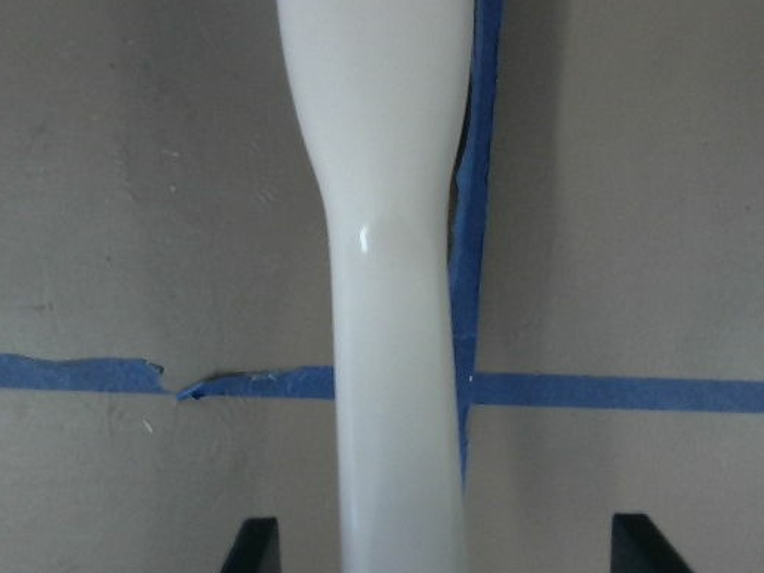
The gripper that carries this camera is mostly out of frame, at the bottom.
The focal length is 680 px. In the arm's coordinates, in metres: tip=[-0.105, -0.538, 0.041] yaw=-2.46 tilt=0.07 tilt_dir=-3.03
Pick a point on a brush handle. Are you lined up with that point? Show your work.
Brush handle: at (375, 14)
Where the gripper would land: (444, 547)
Error right in the picture ≈ -0.014 m
Error up in the picture ≈ 0.116 m
Picture right, in the arm's axes = (cos(yaw), sin(yaw)) = (cos(-2.46), sin(-2.46)) = (-0.777, -0.630)
Picture up, in the arm's axes = (-sin(yaw), cos(yaw)) = (0.630, -0.777)
Move = error right × picture right + error up × picture up = -0.014 × (-0.777, -0.630) + 0.116 × (0.630, -0.777) = (0.084, -0.081) m
Goal = tip + move = (-0.105, -0.538) + (0.084, -0.081) = (-0.021, -0.619) m
Length of the move = √(0.084² + (-0.081)²) = 0.117 m
Lined up (within 0.02 m)? 0.117 ≥ 0.02, so no
